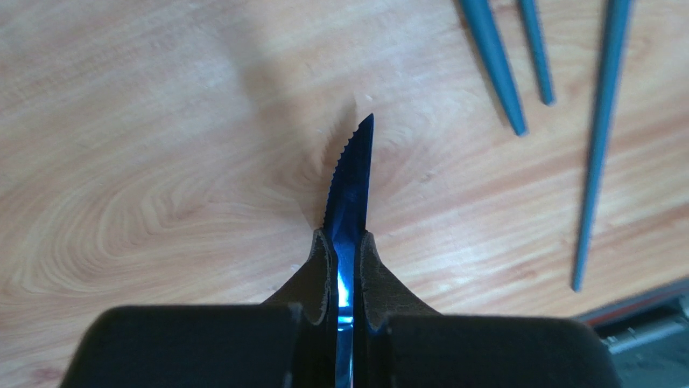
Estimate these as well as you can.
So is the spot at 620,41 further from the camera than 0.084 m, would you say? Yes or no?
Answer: Yes
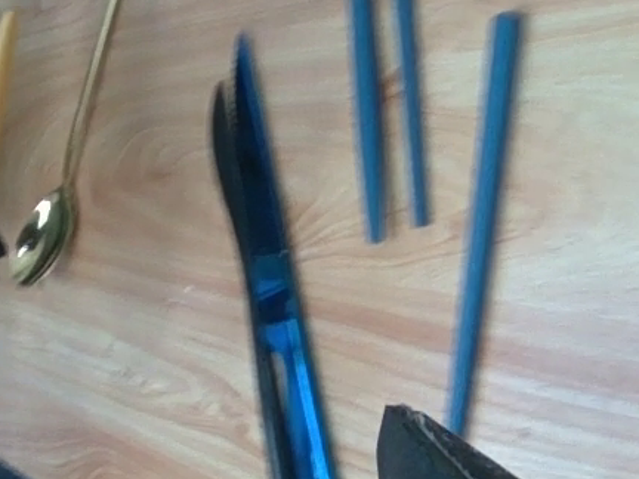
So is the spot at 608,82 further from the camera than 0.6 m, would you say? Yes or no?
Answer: No
